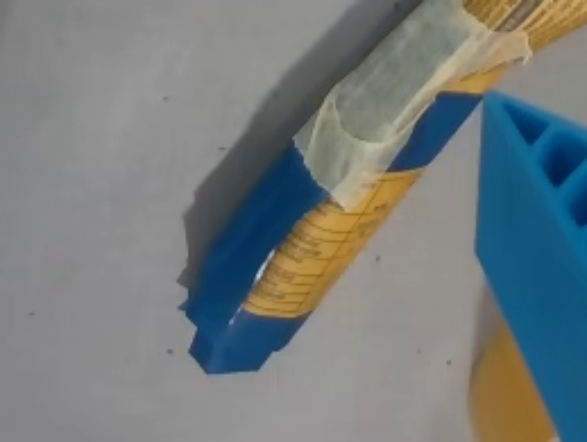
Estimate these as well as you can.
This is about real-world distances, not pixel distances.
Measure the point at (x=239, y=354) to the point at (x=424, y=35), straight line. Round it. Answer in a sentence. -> The direct distance between the point at (x=239, y=354) and the point at (x=424, y=35) works out to 4 in.
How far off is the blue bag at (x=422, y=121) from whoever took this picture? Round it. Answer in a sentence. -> From the look of it, the blue bag at (x=422, y=121) is 13 in from the camera.
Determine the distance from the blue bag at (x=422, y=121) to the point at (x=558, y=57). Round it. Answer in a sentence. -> The Euclidean distance from the blue bag at (x=422, y=121) to the point at (x=558, y=57) measures 2 in.
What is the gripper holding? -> Nothing that can be seen
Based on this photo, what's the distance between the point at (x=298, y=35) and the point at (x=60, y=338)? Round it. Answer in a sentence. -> The 3D distance between the point at (x=298, y=35) and the point at (x=60, y=338) comes to 4 in.
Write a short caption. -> A taped-up packet lies on a pale grey surface beside a blue gripper finger.
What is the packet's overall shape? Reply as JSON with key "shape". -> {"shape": "long and narrow"}
